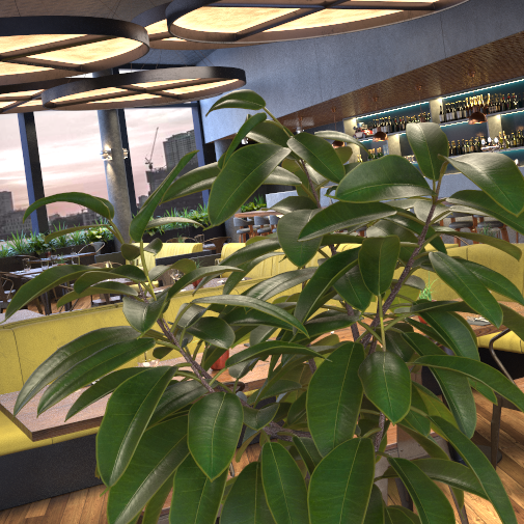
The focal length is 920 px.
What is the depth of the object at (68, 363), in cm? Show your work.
Endpoints: (86, 351), (55, 382)
Actual size ≈ 20.0 cm
Size in pixels = sqrt((86 - 55)^2 + (382 - 351)^2) = 44 px
Depth = focal length * actual size / size in pixels = 920 * 20.0 / 44 = 418.2 cm
